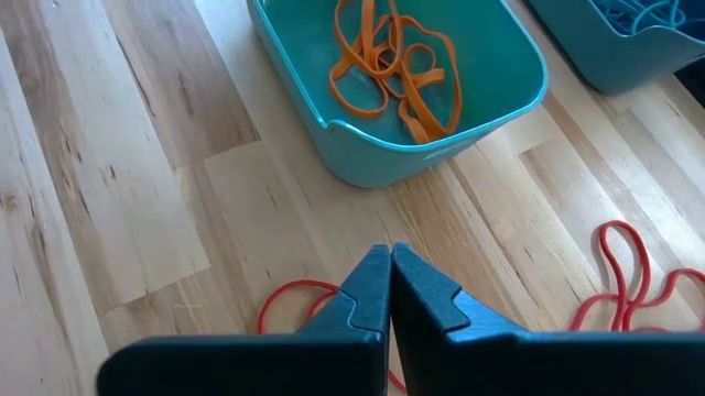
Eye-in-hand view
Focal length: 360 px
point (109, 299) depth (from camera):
5.4 inches
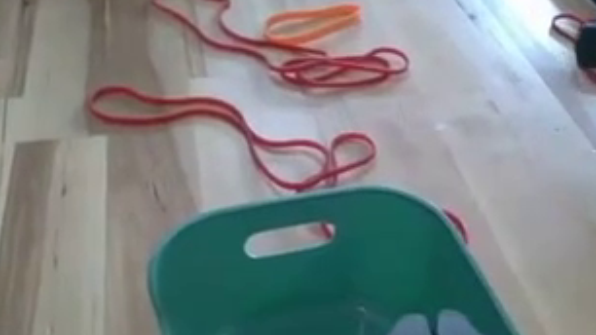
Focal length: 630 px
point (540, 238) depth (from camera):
11.6 inches
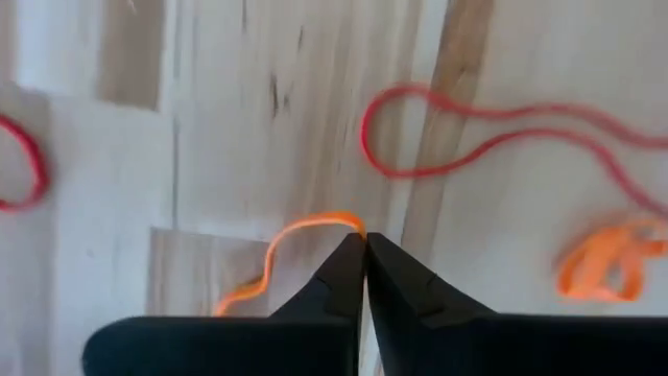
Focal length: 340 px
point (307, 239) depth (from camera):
4.7 inches
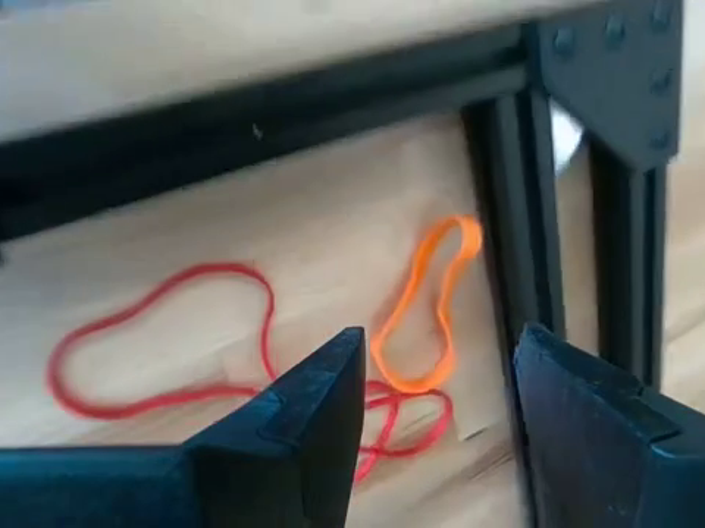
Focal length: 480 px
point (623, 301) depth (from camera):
7.6 inches
